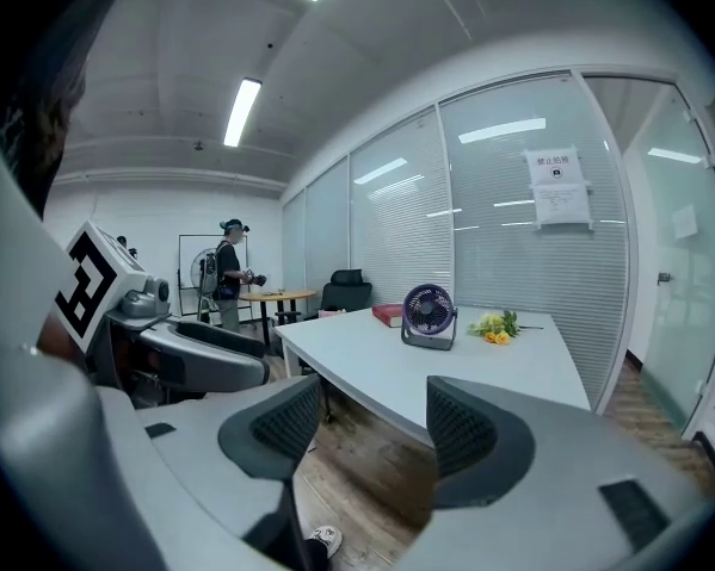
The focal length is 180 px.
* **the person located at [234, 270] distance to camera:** 1.46 m
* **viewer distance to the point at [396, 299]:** 1.54 m
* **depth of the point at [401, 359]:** 0.46 m
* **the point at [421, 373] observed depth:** 0.38 m
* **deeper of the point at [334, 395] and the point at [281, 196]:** the point at [281, 196]
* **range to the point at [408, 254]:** 1.43 m
